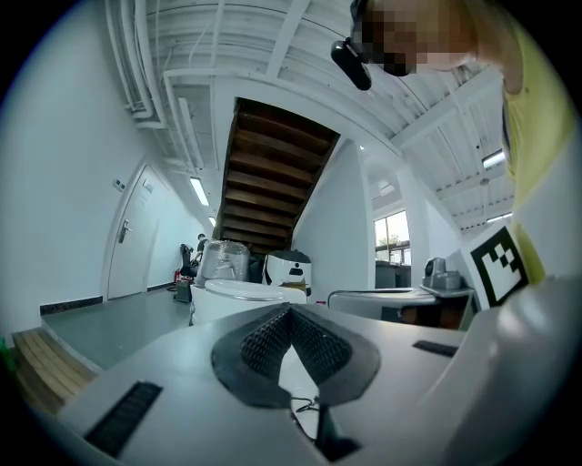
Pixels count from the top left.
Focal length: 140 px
How do the point at <283, 128> and the point at <181, 291> compare, which is closer to the camera? The point at <283, 128>
For this image, determine the depth of the point at <245, 188>. In meters, please. 1.94 m
Straight-line distance, the point at <186, 303> to the point at <274, 128>, in meters? 3.14 m
I need to know which is nearer the camera, the point at <378, 268> or the point at <186, 303>. The point at <378, 268>
Give me the range from the camera to the point at <387, 130>. In meters, please. 1.35 m
